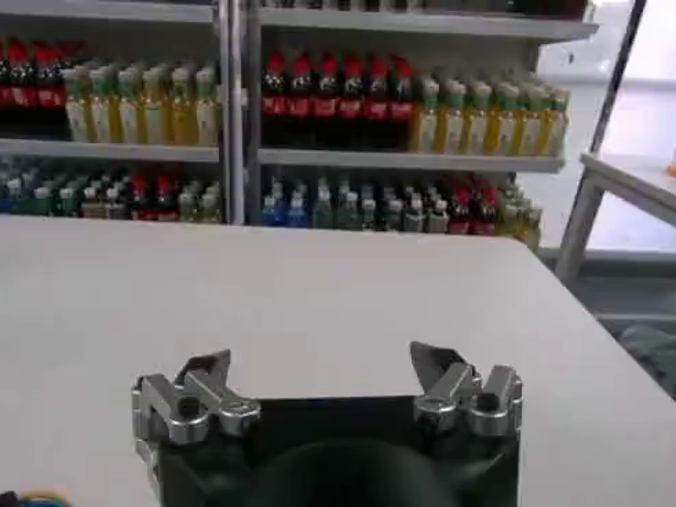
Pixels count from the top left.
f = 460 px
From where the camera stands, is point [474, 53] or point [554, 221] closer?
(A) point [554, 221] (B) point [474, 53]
B
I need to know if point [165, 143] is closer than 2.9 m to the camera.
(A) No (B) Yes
B
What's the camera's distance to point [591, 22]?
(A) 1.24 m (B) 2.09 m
A
